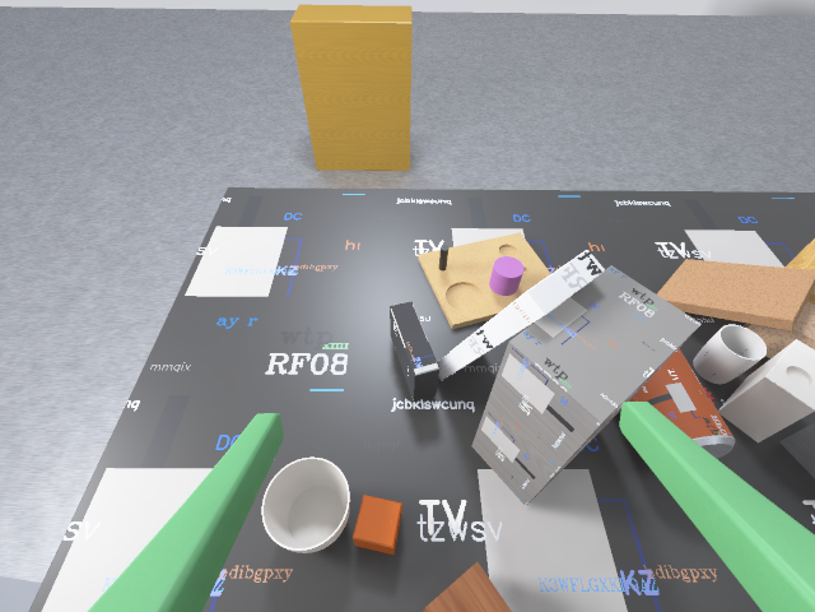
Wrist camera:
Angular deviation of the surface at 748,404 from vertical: 0°
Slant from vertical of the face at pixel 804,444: 0°
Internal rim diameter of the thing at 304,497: 5.9 centimeters
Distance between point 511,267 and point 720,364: 21.7 centimeters
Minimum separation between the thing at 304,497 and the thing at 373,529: 0.7 centimeters
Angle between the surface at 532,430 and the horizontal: 90°
